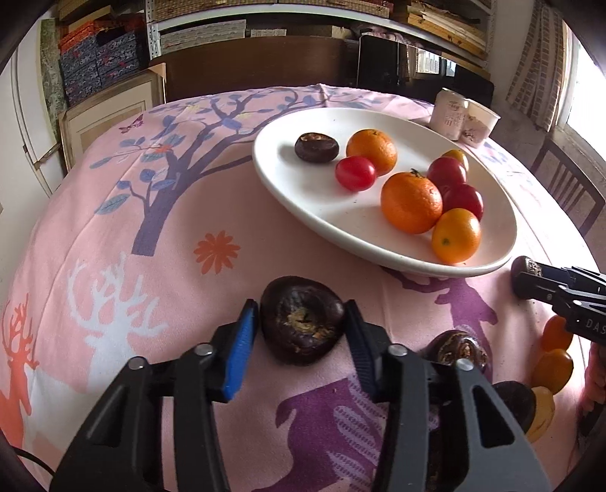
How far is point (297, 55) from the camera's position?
76.6 cm

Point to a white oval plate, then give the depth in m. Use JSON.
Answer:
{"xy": [303, 181], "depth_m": 0.188}

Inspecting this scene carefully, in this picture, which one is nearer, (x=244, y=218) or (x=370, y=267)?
(x=370, y=267)

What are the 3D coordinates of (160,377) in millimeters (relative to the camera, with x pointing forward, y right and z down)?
(66, -52, 48)

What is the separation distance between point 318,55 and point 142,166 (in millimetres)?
989

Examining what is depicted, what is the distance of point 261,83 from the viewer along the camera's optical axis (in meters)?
0.838

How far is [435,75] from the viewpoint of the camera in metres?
1.493

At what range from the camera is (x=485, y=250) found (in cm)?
14.2

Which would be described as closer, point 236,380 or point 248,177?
point 236,380

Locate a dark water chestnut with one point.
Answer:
(302,324)

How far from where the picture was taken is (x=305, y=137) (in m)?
0.201

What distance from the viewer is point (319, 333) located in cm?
10.2

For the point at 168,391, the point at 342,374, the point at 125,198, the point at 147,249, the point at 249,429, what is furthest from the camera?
the point at 125,198

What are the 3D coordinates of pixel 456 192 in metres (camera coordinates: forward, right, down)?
(0.147, 0.121, -0.043)

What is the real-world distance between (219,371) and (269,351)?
1.80 inches

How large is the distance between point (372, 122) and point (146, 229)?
286 mm

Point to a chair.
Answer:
(568,189)

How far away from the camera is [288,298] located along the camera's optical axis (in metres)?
0.109

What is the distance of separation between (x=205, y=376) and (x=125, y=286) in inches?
4.30

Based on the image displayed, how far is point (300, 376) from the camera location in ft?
0.345
